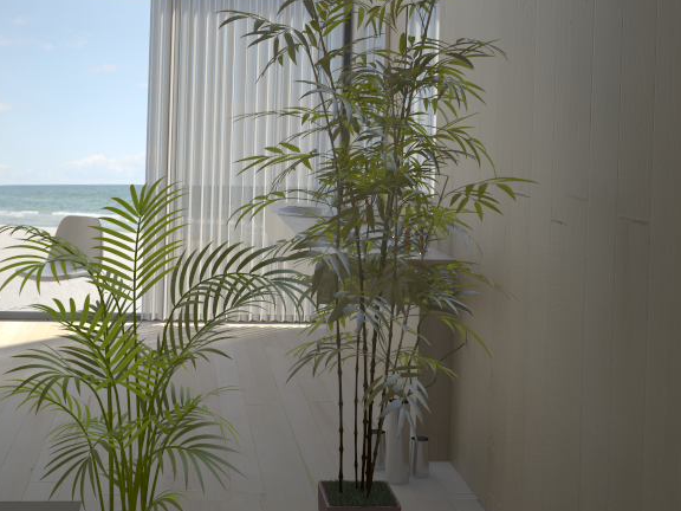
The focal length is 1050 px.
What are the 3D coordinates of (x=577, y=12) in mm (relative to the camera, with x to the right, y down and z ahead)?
(646, -660, 2830)

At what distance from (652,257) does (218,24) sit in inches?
171

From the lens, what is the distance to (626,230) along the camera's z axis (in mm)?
2562

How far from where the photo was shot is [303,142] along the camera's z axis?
254 inches

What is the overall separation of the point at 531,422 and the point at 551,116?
916 mm

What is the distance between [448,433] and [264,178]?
8.71 feet

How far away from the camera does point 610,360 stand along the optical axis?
8.75 ft

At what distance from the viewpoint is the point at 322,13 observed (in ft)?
8.42

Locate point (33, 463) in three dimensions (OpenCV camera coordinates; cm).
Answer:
(-113, 76, 393)

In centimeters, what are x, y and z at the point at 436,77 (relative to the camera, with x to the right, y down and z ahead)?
(25, -47, 274)

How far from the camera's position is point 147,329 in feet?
20.7

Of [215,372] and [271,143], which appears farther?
[271,143]

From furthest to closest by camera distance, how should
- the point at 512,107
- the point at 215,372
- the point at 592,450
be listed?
the point at 215,372
the point at 512,107
the point at 592,450

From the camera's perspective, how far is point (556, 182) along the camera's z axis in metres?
3.01

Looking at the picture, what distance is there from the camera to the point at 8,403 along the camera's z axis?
15.3 ft

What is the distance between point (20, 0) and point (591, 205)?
14661mm

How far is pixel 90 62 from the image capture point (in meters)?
16.1

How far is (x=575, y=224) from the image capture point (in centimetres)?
288

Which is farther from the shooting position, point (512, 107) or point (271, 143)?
point (271, 143)

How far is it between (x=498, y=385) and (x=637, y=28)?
146 centimetres

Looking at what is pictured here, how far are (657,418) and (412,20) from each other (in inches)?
111

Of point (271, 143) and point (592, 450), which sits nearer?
point (592, 450)

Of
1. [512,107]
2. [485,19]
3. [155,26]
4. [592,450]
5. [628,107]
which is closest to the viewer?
[628,107]
